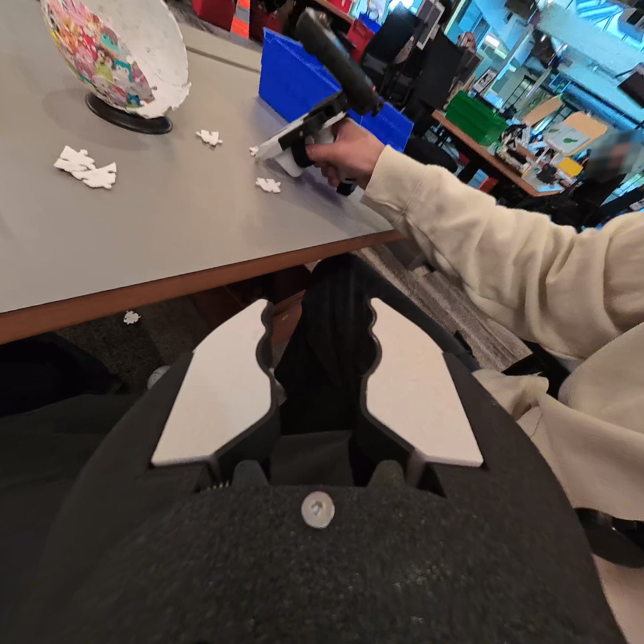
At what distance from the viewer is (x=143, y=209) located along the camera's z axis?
10.35 inches

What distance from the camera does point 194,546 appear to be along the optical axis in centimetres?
4.4

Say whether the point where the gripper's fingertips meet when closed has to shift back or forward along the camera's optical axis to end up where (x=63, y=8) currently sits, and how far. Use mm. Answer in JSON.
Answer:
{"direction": "forward", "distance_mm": 100}

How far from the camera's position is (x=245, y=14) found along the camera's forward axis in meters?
1.571

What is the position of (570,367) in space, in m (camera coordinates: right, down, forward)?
(0.367, 0.068, 0.399)

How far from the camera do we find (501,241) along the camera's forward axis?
341 millimetres

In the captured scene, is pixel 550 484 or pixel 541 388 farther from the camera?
pixel 541 388

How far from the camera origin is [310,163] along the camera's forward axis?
0.393 metres

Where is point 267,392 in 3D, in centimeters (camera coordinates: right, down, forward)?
(-1.5, 2.0, 7.7)

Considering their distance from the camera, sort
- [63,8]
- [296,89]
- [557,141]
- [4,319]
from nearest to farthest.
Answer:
1. [4,319]
2. [63,8]
3. [296,89]
4. [557,141]

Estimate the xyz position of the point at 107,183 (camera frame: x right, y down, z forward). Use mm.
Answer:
(-205, -133, 259)

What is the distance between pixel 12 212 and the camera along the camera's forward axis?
20.6cm

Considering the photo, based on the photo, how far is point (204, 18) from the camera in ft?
10.574

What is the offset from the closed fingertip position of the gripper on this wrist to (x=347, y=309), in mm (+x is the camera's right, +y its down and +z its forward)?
(41, -10, 277)

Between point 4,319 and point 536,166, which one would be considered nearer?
point 4,319

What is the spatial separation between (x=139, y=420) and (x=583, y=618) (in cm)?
9.3

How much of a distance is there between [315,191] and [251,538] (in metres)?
0.463

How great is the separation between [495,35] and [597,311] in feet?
24.447

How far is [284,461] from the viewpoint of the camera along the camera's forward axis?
22.0 cm

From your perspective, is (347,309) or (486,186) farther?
(486,186)

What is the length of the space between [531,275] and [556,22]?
7.649 m

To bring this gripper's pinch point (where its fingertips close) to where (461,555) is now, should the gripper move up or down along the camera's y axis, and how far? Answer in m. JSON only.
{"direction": "down", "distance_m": 0.047}

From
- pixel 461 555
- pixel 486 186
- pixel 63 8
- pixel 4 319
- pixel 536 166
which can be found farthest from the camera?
pixel 486 186

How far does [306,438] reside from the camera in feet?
0.805

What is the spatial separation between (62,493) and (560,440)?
379 mm

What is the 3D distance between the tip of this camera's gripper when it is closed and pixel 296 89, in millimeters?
581

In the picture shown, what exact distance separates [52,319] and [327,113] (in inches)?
14.60
